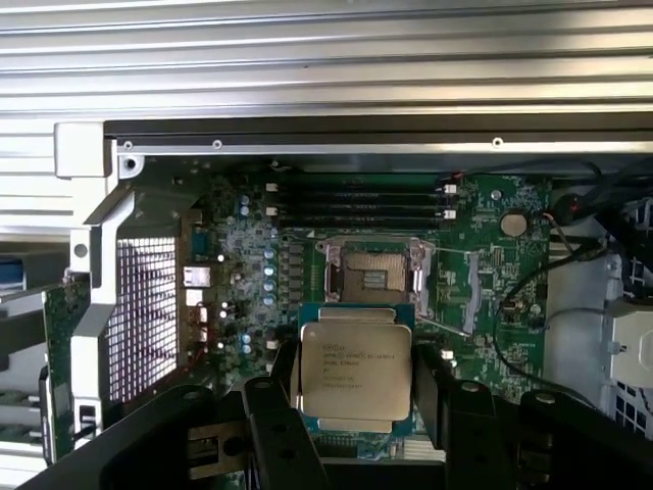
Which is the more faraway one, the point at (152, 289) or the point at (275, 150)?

The point at (152, 289) sits farther back.

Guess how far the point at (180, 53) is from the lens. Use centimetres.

I'd say 38.5 centimetres.

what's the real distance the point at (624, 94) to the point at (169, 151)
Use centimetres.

That's roughly 36.5 centimetres.

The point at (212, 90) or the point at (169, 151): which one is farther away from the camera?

The point at (212, 90) is the farther one.

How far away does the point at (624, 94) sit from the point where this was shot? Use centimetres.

Looks like 33.5 centimetres.

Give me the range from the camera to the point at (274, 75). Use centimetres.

37.4 centimetres.

